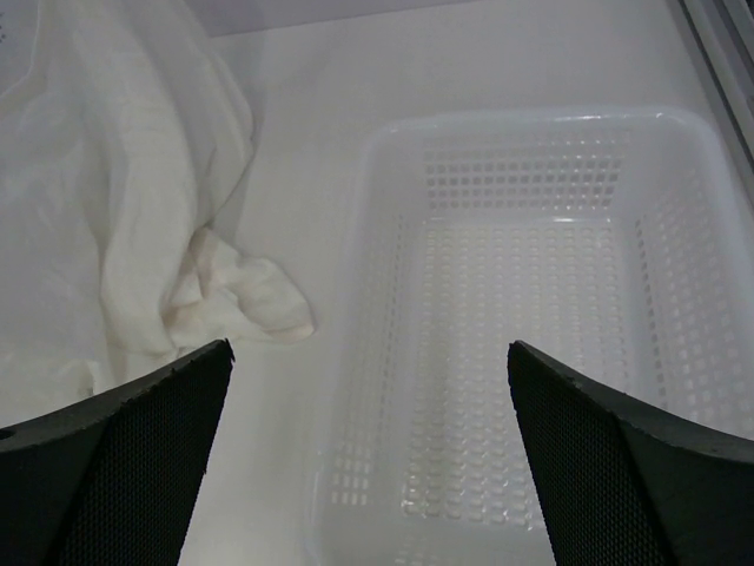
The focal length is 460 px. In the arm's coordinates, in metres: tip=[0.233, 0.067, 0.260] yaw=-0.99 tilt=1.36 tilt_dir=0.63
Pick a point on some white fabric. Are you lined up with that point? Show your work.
White fabric: at (126, 120)
Spot straight below the gripper: (430, 455)
Error right in the image ≈ -0.248 m
Error up in the image ≈ 0.271 m
Image right, in the arm's axes = (cos(yaw), sin(yaw)) = (cos(-0.99), sin(-0.99)) = (0.549, -0.836)
Image up, in the arm's axes = (-sin(yaw), cos(yaw)) = (0.836, 0.549)
Move = error right * image right + error up * image up = -0.248 * (0.549, -0.836) + 0.271 * (0.836, 0.549) = (0.090, 0.356) m
New position = tip + move = (0.233, 0.067) + (0.090, 0.356) = (0.323, 0.423) m
Length of the move = sqrt(0.090^2 + 0.356^2) = 0.367 m
Lined up (within 0.02 m)? 0.367 >= 0.02, so no
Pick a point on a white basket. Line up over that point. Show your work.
White basket: at (582, 236)
Spot straight below the gripper: (430, 455)
Error right in the image ≈ 0.149 m
Error up in the image ≈ 0.186 m
Image right, in the arm's axes = (cos(yaw), sin(yaw)) = (cos(-0.99), sin(-0.99)) = (0.549, -0.836)
Image up, in the arm's axes = (-sin(yaw), cos(yaw)) = (0.836, 0.549)
Move = error right * image right + error up * image up = 0.149 * (0.549, -0.836) + 0.186 * (0.836, 0.549) = (0.237, -0.022) m
New position = tip + move = (0.233, 0.067) + (0.237, -0.022) = (0.470, 0.045) m
Length of the move = sqrt(0.237^2 + (-0.022)^2) = 0.238 m
Lined up already (within 0.02 m)? 0.238 >= 0.02, so no
